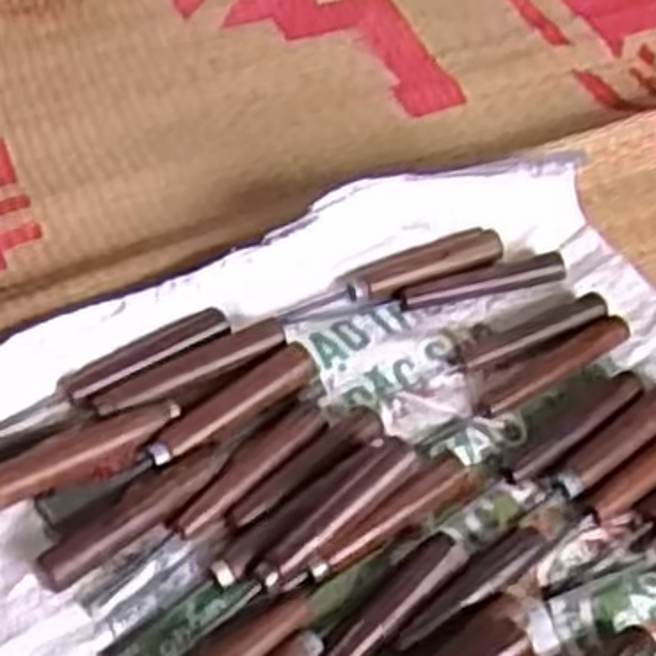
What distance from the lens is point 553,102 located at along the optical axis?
0.874 m

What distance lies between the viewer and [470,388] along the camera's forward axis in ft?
2.331

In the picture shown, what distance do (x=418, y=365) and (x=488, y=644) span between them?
18.5 cm

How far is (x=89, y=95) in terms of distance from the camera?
2.676 ft

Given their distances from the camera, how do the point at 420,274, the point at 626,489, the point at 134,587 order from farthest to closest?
the point at 420,274
the point at 626,489
the point at 134,587

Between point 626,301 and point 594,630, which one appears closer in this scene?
point 594,630

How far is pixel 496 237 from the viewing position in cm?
76.5

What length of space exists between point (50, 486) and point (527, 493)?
0.858 ft

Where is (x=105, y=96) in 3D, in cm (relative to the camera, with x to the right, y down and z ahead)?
(-15.8, -16.5, 81.8)

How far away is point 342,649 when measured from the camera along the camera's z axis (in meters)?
0.600

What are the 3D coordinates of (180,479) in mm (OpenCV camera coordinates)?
(-81, 82, 640)

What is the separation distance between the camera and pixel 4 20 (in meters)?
0.848

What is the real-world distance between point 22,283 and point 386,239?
0.228 m

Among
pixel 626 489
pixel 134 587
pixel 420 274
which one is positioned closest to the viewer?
pixel 134 587

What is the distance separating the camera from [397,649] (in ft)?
1.985

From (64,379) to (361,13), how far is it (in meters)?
0.410

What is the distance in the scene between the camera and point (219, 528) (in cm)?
63.1

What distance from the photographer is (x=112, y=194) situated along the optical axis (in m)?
0.766

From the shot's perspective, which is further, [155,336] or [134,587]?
[155,336]

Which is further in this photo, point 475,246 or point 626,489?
point 475,246

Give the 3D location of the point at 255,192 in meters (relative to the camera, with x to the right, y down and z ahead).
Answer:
(-0.049, -0.091, 0.780)

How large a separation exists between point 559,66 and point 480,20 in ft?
0.243

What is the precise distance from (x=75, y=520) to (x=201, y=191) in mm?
253
